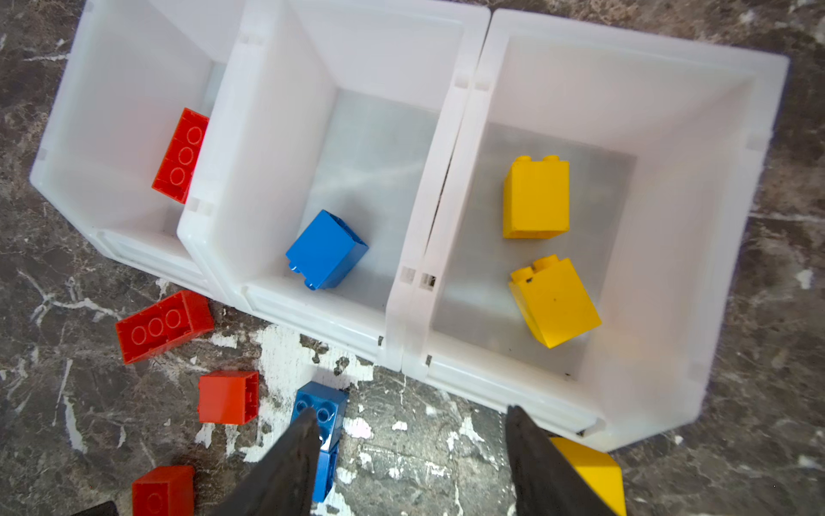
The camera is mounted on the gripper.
Increasing the gripper's distance from the square blue lego at <328, 250> requires a lateral move to the right.
To bring the yellow lego at <551, 296> to the horizontal middle of the image, push it to the left.
Carrying the square blue lego at <328, 250> to the yellow brick at <597, 468> means a horizontal move to the right in the frame.
